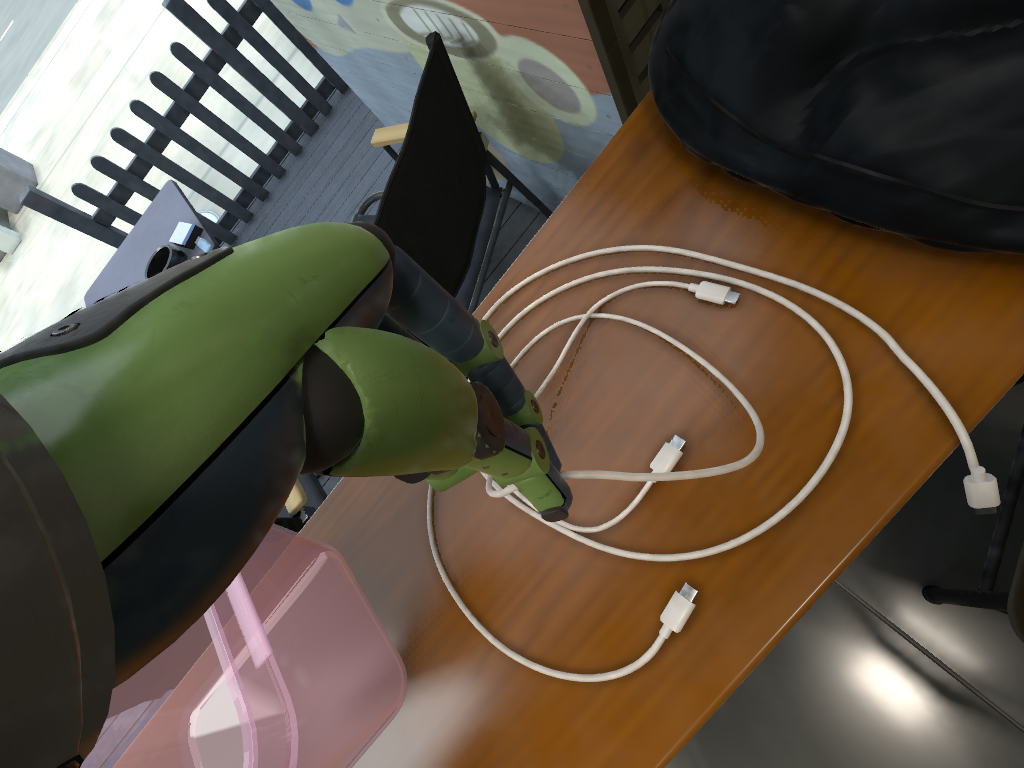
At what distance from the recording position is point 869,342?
0.861ft

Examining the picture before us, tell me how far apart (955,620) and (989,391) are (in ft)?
2.559

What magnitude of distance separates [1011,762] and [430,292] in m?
1.067

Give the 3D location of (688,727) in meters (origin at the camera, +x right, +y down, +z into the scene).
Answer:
(0.091, 0.177, 0.249)

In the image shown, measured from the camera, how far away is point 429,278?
0.462 ft

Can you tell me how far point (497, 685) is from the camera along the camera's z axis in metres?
0.300

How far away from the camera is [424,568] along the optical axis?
349 mm

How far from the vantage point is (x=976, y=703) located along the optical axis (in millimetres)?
715

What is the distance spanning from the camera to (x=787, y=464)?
26.3 cm

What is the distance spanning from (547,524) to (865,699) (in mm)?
820

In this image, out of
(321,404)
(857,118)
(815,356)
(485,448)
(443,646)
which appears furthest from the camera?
(443,646)

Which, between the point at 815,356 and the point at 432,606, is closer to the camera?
the point at 815,356

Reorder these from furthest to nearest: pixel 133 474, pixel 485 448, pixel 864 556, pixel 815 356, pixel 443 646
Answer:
pixel 864 556 → pixel 443 646 → pixel 815 356 → pixel 485 448 → pixel 133 474

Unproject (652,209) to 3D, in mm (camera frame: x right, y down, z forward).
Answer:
(101, -126, 349)

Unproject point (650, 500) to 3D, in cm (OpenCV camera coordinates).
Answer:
(8.3, 7.0, 29.1)

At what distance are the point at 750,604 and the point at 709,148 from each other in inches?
10.60

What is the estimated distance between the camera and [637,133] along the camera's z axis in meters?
0.375

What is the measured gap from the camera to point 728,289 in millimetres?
300

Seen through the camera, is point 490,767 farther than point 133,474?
Yes

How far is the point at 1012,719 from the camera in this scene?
0.695 meters

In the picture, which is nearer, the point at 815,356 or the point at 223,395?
the point at 223,395

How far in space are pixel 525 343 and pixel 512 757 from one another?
0.263 m

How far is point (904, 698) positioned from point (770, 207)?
868 millimetres
